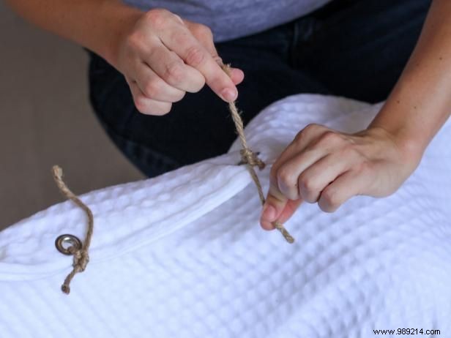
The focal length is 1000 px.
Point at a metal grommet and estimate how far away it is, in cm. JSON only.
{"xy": [67, 241], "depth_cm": 68.7}
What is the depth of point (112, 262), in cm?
69.0
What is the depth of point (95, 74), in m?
0.93
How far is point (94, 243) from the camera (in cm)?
68.8
